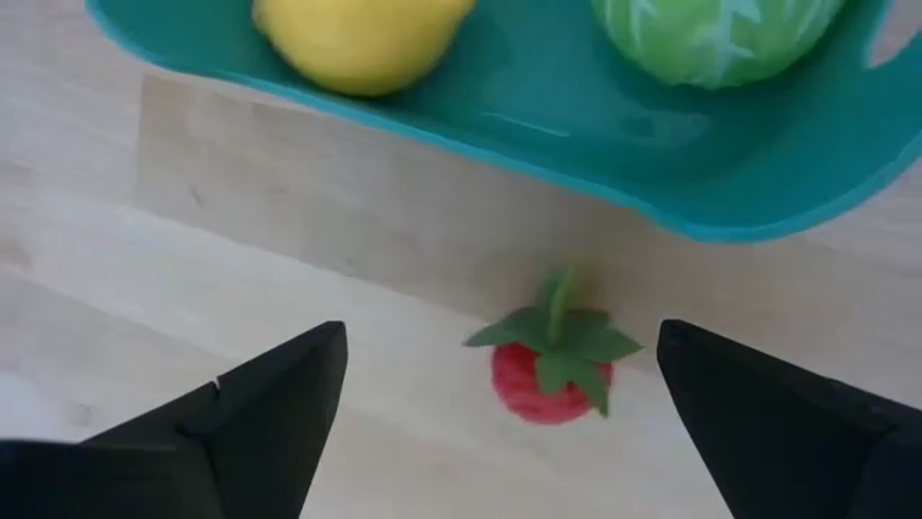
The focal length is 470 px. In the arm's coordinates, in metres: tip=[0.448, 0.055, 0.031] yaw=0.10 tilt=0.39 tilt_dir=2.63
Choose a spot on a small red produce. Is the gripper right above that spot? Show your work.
Small red produce: pixel (551, 381)
Going straight down, the gripper lands at: (516, 335)
Gap right in the image ≈ 0.009 m
Gap up in the image ≈ -0.008 m
Image right, in the arm's axes = (cos(yaw), sin(yaw)) = (cos(0.10), sin(0.10)) = (0.995, 0.100)
Image up, in the arm's axes = (-sin(yaw), cos(yaw)) = (-0.100, 0.995)
Move = gap right × image right + gap up × image up = 0.009 × (0.995, 0.100) + (-0.008) × (-0.100, 0.995) = (0.010, -0.007) m
Target = tip + move = (0.448, 0.055) + (0.010, -0.007) = (0.458, 0.048) m
Distance to move = √(0.010² + (-0.007)²) = 0.012 m
Lined up (within 0.02 m)? 0.012 < 0.02, so yes
